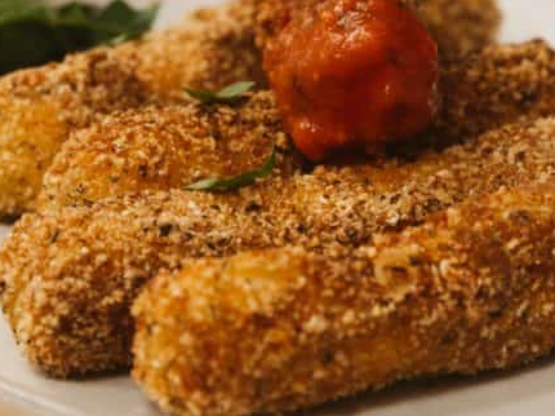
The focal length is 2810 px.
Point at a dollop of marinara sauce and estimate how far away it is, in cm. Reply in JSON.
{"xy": [351, 72], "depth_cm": 41.7}
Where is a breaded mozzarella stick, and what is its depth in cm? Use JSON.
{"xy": [178, 229], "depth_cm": 40.7}
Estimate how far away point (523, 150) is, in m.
0.428
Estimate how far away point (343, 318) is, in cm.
39.2
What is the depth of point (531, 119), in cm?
44.5
